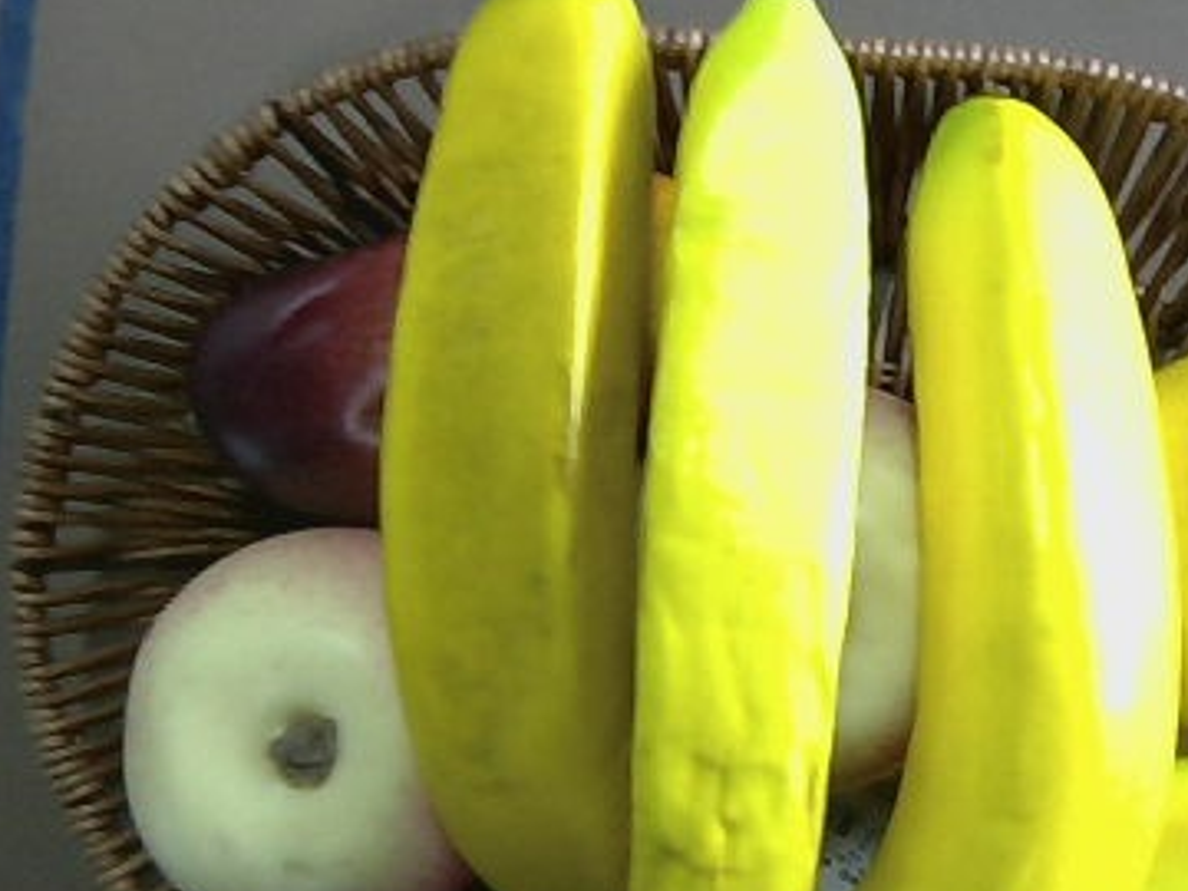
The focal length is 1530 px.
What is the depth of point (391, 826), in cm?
27.8
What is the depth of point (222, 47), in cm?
35.9
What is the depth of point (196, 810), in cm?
28.1
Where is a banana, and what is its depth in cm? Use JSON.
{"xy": [513, 397], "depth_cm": 25.1}
